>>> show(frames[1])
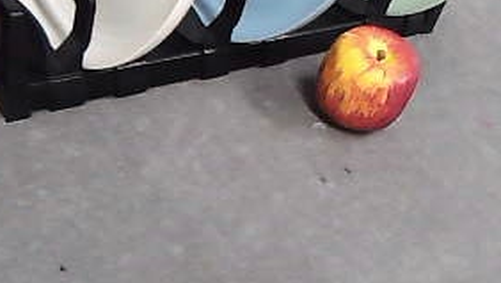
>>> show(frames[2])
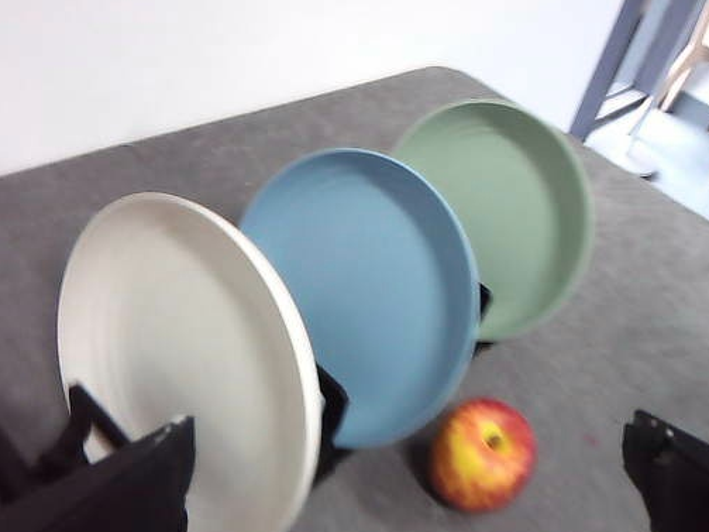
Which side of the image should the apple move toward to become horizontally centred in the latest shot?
left
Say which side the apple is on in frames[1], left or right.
right
